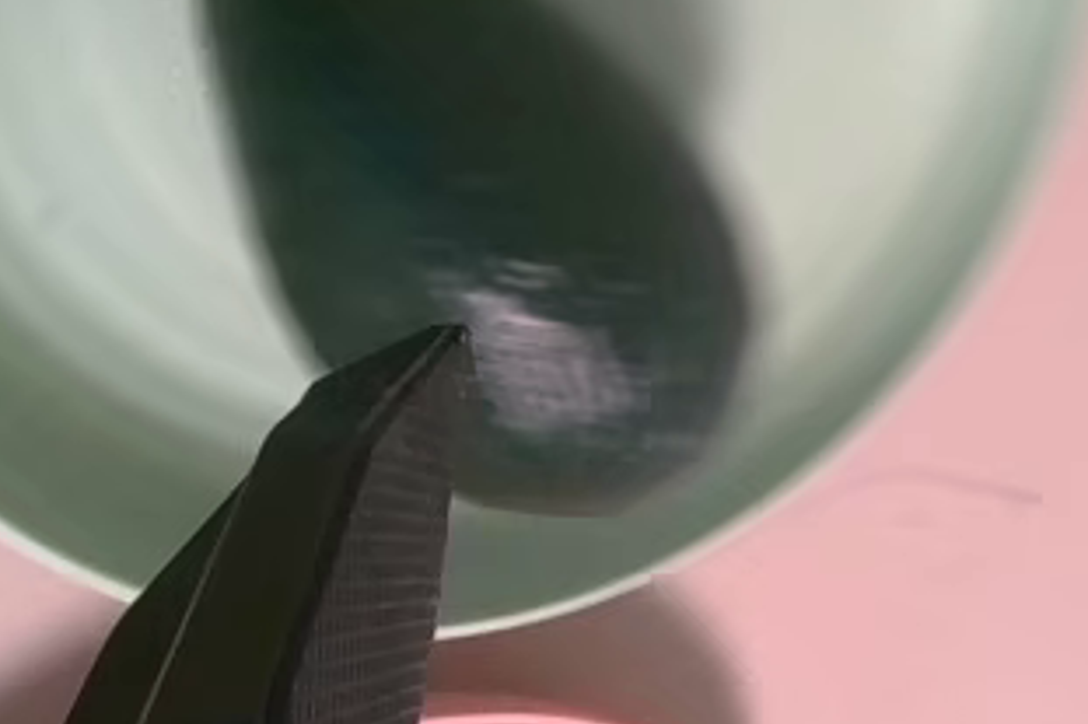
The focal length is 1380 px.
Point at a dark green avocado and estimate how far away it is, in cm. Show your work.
Pixel: (456, 162)
Edges: (305, 335), (584, 40)
Size in the image = √((584 - 305)² + (335 - 40)²) = 406 px
True size ≈ 5.7 cm
Depth = focal length × true size / size in the image = 1380 × 5.7 / 406 = 19.4 cm
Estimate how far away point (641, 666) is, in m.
0.25
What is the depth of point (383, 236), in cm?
18.2
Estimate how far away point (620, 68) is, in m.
0.21
